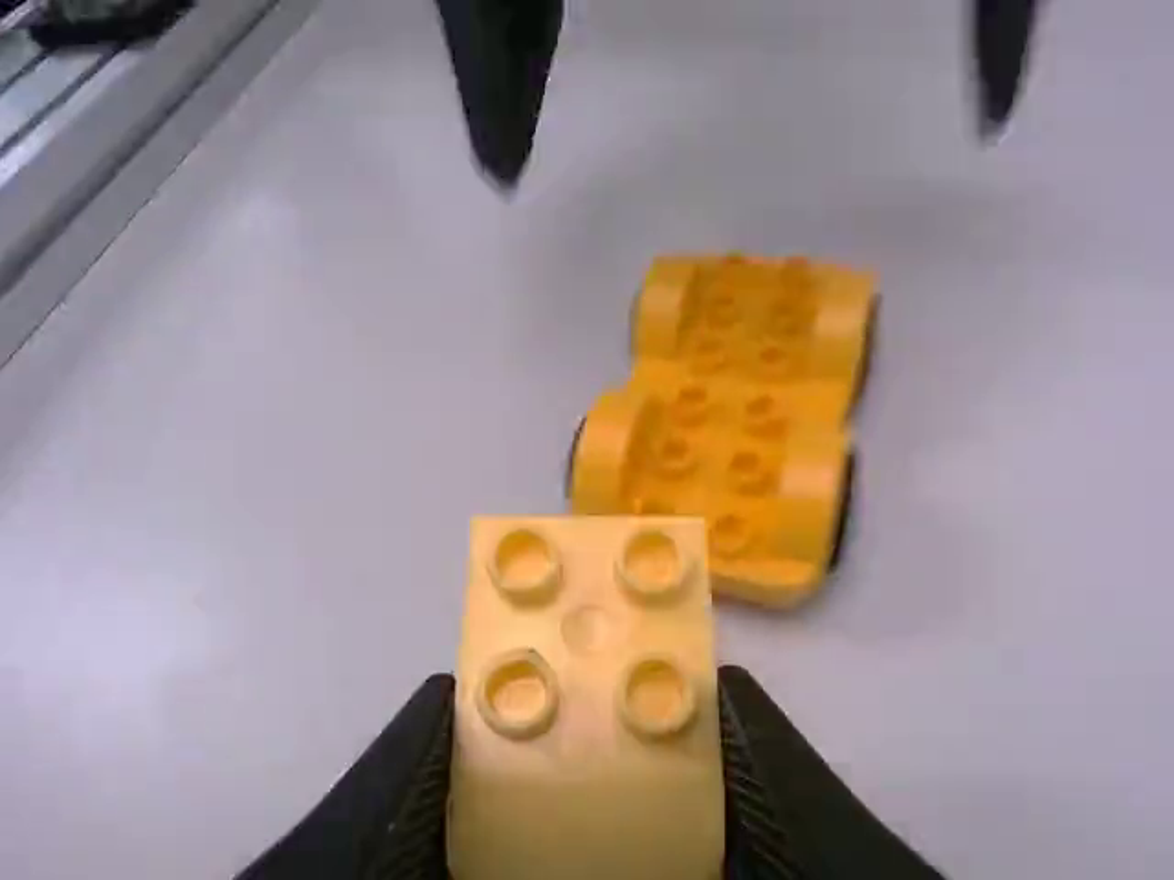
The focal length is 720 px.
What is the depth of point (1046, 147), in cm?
23.2
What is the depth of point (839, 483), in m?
0.142
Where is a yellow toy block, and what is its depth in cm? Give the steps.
Pixel: (776, 321)
Edges: (638, 300), (869, 352)
Apparent size = √((869 - 638)² + (352 - 300)²) = 237 px
Actual size ≈ 5.8 cm
Depth = focal length · actual size / apparent size = 720 · 5.8 / 237 = 17.6 cm
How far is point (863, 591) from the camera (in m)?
0.158
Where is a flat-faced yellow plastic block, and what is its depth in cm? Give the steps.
Pixel: (584, 747)
Edges: (457, 698), (716, 698)
Apparent size = 716 - 457 = 259 px
Actual size ≈ 3.1 cm
Depth = focal length · actual size / apparent size = 720 · 3.1 / 259 = 8.6 cm
